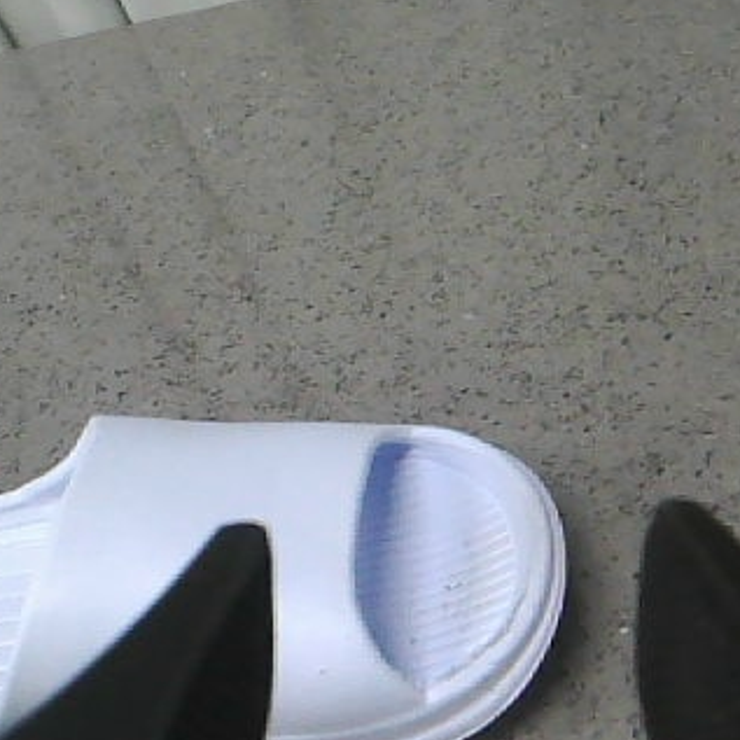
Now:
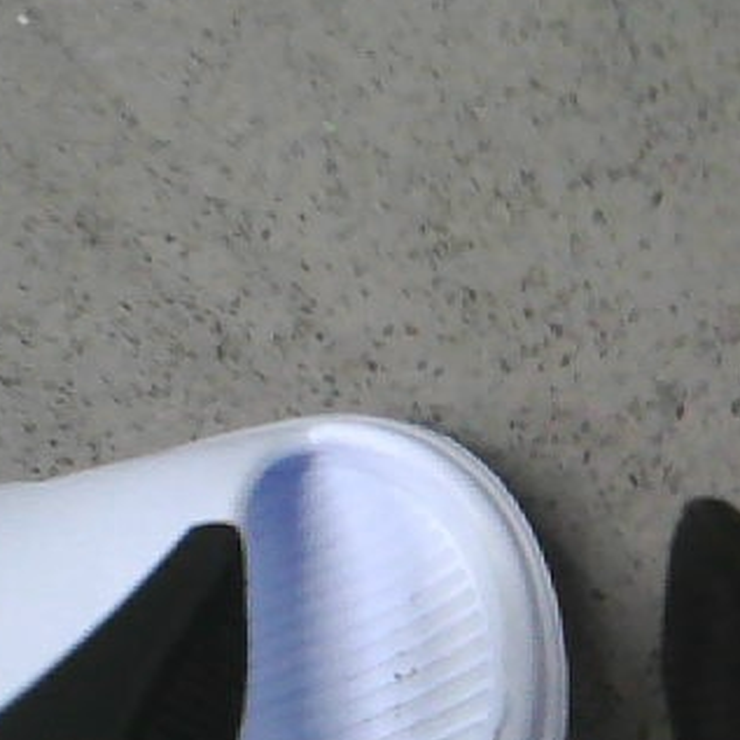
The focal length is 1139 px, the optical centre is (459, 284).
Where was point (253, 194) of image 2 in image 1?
[376, 287]
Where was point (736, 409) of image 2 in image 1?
[697, 475]
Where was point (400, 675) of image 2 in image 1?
[450, 587]
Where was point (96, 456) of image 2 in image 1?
hidden
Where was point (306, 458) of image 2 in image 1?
[405, 448]
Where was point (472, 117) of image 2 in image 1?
[546, 262]
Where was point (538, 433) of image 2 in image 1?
[561, 470]
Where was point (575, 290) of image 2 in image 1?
[601, 386]
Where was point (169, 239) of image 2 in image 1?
[308, 306]
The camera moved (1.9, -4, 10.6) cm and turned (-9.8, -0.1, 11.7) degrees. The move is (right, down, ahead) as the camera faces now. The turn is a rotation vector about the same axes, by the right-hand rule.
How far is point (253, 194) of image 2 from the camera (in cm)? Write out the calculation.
Same point in image 1: (376, 287)
Lens distortion: small
Without the rotation = (376, 287) rotated by (9.8, 0.1, -11.7) degrees = (359, 109)
Shift in x = 359 − 253 = 106 px
Pixels from centre = 359 − 459 = -100 px
Depth = (focal length × move right − pixels from centre × move ahead) ÷ shift = (1139 × 1.9 − (-100) × 10.6) ÷ 106 = (2164.1 − (-1060)) ÷ 106 = 3224.1 ÷ 106 = 30.4 cm
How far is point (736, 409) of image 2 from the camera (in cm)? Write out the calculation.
Same point in image 1: (697, 475)
Lens distortion: small
Without the rotation = (697, 475) rotated by (9.8, 0.1, -11.7) degrees = (710, 228)
Shift in y = 228 − 409 = -181 px
Pixels from centre = 228 − 284 = -56 px
Depth = (focal length × move down − pixels from centre × move ahead) ÷ shift = (1139 × (-4) − (-56) × 10.6) ÷ (-181) = (-4556 − (-593.6)) ÷ (-181) = -3962.4 ÷ (-181) = 21.9 cm
